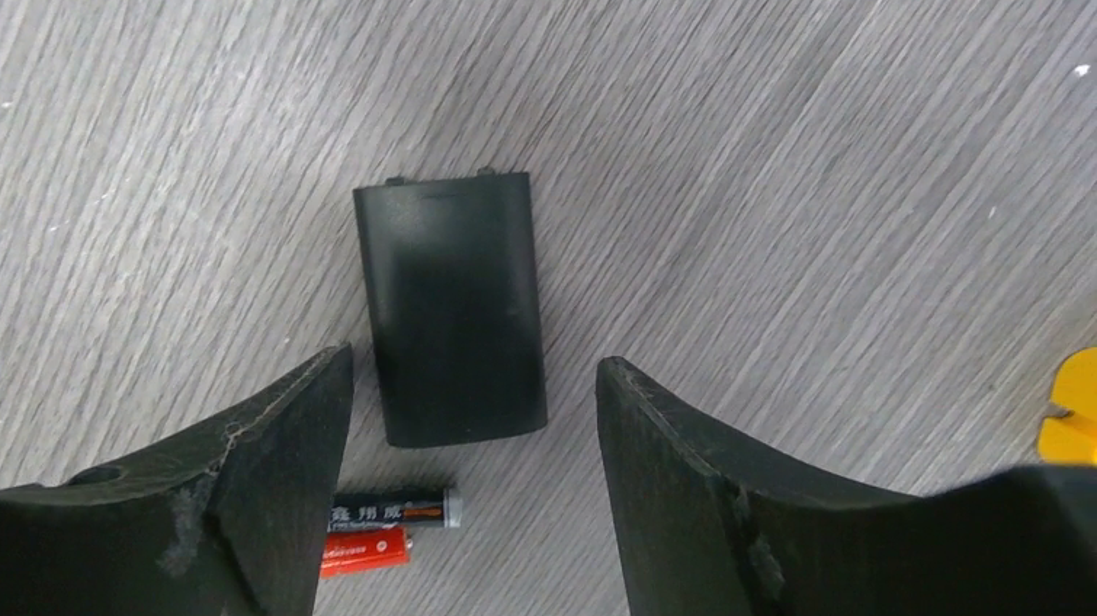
Question: Would you mind estimating how wide the black rectangular battery cover is? Give it in inches.
Answer: Approx. 1.5 in.

Question: Let me know the length of the black rectangular battery cover. Give it in inches.
Answer: Approx. 2.4 in.

